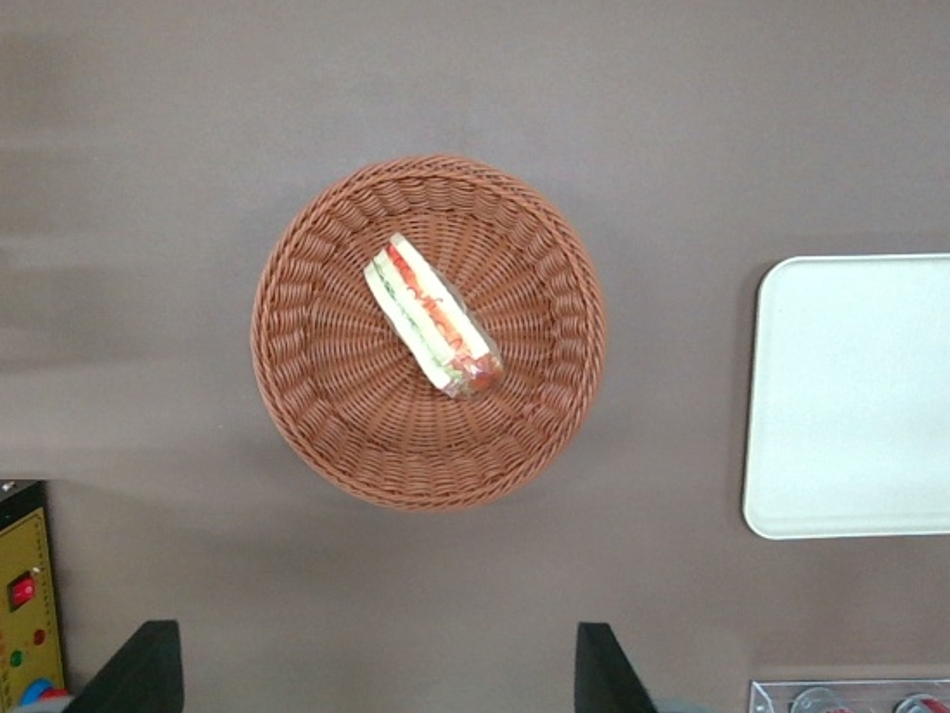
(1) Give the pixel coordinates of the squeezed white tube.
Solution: squeezed white tube not found
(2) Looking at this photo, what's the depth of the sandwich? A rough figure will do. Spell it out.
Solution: five hundred seven millimetres
